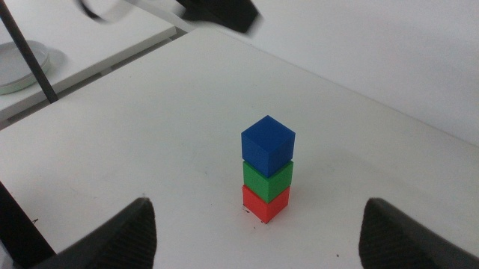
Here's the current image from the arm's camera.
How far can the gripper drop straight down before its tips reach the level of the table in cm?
35.8
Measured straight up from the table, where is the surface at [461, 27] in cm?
19.1
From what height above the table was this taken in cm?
46.7
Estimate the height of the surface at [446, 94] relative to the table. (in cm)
7.4
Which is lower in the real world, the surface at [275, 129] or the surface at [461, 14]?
surface at [275, 129]
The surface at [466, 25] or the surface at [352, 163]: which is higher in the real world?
surface at [466, 25]
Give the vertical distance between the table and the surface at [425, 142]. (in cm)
0.0
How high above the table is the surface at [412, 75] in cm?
8.3
